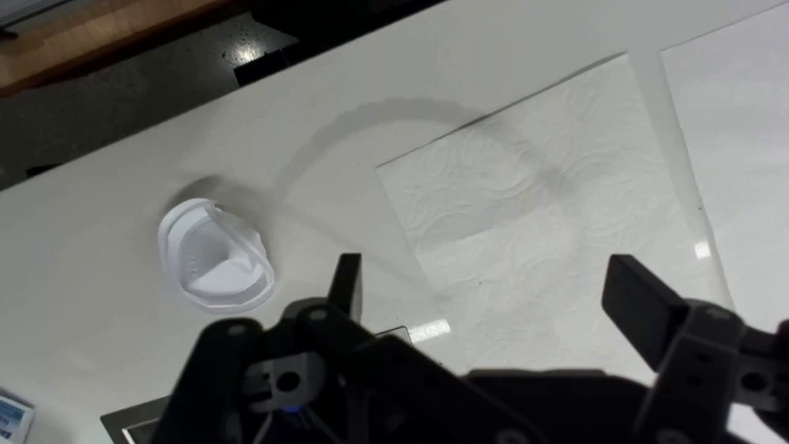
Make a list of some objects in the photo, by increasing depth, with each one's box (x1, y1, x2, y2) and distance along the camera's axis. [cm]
1. white paper towel: [662, 4, 789, 444]; 28.3 cm
2. white paper towel: [377, 56, 707, 380]; 31.6 cm
3. crumpled white plastic cup: [158, 199, 275, 314]; 33.6 cm
4. small blue white box: [0, 396, 34, 444]; 39.9 cm

